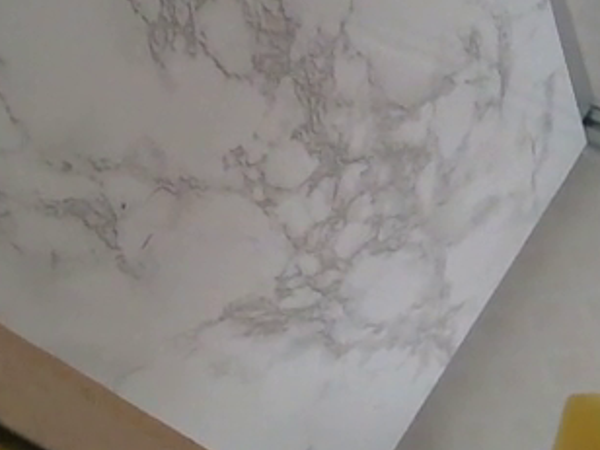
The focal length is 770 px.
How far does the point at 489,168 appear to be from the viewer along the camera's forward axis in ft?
1.769

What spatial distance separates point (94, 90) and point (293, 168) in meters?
0.127

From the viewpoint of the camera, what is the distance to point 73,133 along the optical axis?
24.4 centimetres

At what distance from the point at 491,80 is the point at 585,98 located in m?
0.251

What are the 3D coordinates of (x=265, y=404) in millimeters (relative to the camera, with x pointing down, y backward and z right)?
(104, -449, -20)

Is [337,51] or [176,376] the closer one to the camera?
[337,51]

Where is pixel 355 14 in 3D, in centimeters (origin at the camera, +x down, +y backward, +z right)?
(-9.2, -33.0, 2.4)

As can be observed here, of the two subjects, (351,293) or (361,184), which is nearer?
(361,184)

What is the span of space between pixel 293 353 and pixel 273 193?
12.9 centimetres

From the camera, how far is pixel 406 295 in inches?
21.00

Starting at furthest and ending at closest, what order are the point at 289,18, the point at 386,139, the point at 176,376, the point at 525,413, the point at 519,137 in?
1. the point at 525,413
2. the point at 519,137
3. the point at 386,139
4. the point at 176,376
5. the point at 289,18

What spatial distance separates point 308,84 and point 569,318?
1.560ft

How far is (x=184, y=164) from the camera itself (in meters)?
0.293

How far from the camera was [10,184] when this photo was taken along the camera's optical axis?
0.772 ft

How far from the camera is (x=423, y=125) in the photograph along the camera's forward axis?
43.0 cm

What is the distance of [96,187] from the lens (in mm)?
264

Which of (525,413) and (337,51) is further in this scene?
(525,413)

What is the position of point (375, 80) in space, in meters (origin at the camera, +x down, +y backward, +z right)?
(-0.070, -0.368, 0.036)

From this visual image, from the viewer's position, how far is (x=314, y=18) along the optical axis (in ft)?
1.018

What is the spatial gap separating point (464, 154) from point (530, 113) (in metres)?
0.091

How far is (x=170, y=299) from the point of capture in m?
0.328

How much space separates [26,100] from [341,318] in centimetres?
28.7

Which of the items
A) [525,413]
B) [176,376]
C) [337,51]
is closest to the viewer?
[337,51]
